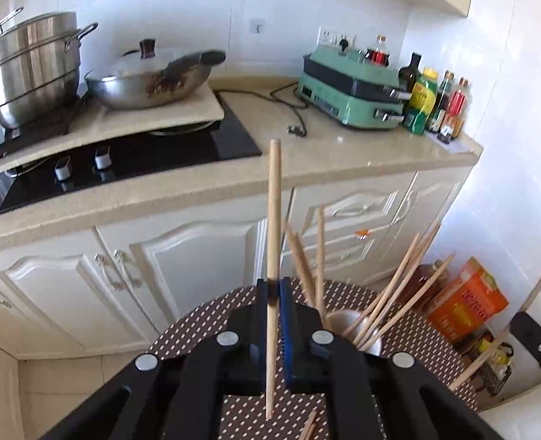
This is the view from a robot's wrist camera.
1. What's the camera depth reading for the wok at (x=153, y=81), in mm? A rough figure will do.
407
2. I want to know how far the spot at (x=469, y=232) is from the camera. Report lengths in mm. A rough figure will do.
859
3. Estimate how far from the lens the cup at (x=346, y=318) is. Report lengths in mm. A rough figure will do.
280
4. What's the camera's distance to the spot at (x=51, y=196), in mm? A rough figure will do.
384
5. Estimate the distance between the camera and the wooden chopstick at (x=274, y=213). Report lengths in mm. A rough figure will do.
128
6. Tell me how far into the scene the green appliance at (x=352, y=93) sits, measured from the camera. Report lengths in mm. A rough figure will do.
612
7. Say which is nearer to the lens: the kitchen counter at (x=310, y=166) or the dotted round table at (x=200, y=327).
dotted round table
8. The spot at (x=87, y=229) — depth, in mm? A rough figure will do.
403
